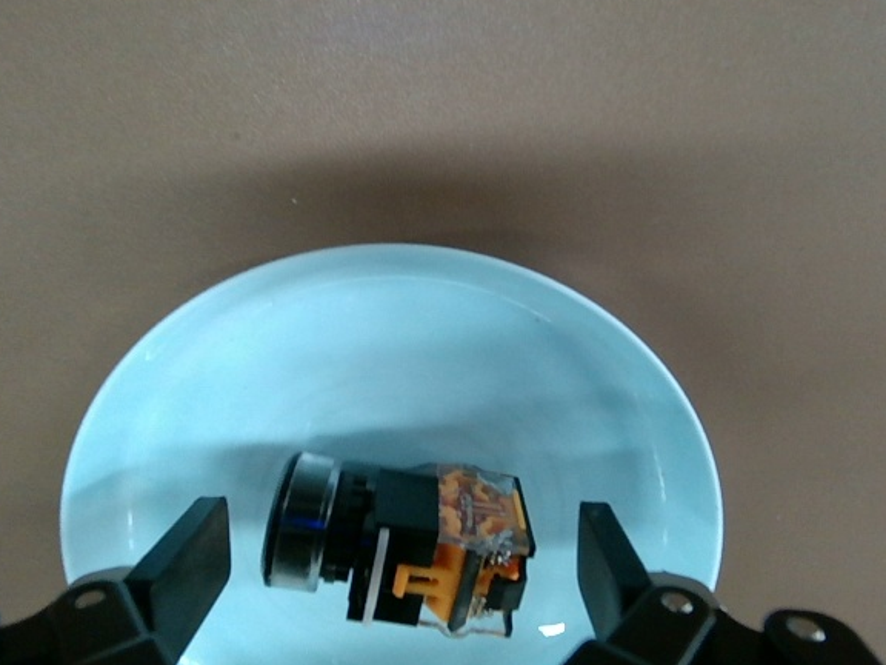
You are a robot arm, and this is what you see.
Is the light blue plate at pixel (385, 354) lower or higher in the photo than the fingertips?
higher
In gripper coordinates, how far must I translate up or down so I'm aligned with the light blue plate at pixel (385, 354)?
1.7 in up
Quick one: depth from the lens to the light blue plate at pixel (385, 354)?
about 6.5 in
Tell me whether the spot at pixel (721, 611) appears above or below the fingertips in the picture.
below
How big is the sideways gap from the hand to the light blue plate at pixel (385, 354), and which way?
0.3 in left
